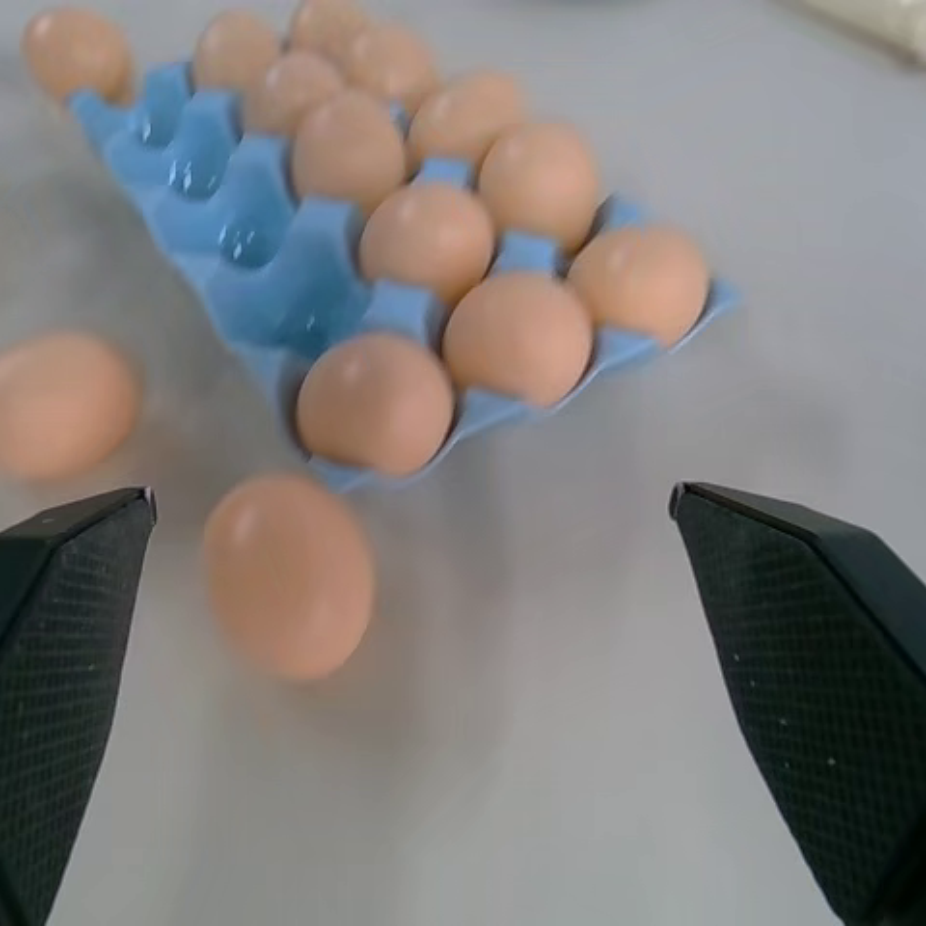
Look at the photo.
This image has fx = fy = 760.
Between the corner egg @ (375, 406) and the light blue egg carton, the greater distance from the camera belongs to the light blue egg carton.
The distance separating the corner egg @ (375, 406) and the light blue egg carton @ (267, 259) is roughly 4 inches.
